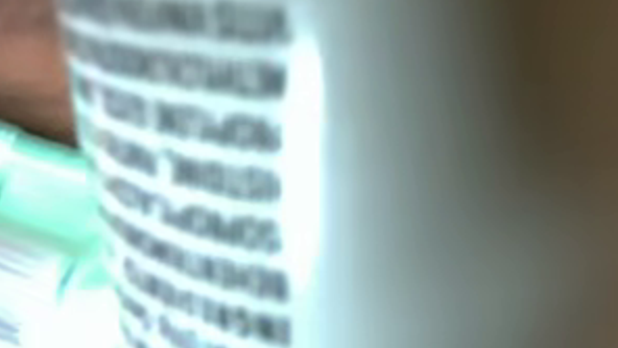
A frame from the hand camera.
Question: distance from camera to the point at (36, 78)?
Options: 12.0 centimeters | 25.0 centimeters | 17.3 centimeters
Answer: 12.0 centimeters

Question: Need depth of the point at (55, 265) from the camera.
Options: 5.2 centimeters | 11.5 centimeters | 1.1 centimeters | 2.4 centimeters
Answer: 11.5 centimeters

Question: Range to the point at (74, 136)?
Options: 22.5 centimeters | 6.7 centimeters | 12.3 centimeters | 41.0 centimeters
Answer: 12.3 centimeters

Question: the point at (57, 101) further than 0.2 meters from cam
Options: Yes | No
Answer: No

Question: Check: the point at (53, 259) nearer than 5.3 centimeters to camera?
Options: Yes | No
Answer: No

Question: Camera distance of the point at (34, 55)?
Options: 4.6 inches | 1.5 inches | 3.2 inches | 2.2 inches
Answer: 4.6 inches

